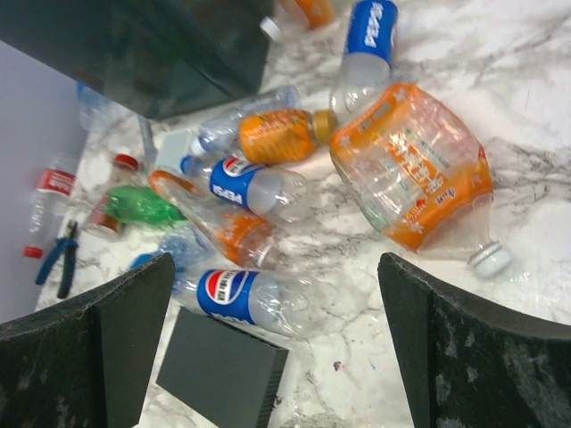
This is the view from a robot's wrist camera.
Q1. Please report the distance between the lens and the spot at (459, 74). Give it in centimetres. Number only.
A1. 37.3

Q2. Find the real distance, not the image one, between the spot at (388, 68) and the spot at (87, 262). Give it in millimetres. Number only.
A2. 597

